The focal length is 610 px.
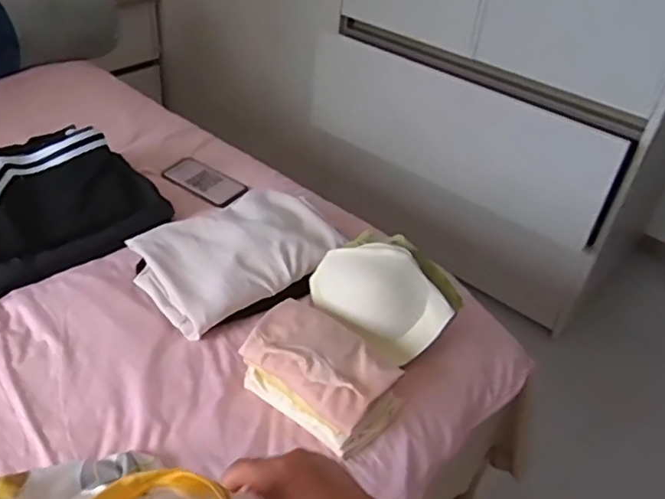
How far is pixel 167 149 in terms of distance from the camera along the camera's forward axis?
119.5 centimetres

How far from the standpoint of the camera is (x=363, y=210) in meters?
1.771

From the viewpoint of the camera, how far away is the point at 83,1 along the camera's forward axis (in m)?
1.436

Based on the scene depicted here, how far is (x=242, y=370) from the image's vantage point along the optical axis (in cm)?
81.2

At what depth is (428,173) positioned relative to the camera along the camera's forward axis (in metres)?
1.539

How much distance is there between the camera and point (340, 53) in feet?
5.197

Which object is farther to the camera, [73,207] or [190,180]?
[190,180]

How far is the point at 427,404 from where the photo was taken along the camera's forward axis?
0.798 meters

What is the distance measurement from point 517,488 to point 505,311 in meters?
0.597

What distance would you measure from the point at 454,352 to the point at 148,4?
73.22 inches

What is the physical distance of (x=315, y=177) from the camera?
1.901m

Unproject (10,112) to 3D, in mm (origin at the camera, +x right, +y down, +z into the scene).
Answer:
(-673, -287, 1248)

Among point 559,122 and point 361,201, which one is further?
point 361,201

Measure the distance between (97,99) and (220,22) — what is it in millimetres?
972

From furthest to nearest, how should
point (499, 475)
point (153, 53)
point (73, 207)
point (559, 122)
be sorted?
point (153, 53), point (559, 122), point (499, 475), point (73, 207)

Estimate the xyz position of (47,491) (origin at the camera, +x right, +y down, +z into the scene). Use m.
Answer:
(-0.284, 0.242, 0.599)

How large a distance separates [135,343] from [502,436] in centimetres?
66.3

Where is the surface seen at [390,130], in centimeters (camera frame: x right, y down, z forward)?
(14.6, -30.1, 156.6)

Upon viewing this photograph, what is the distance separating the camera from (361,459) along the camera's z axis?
728 millimetres

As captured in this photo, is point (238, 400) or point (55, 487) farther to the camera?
point (238, 400)

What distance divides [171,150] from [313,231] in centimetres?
41.3

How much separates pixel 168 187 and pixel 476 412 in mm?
670

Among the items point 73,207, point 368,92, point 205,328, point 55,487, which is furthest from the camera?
point 368,92
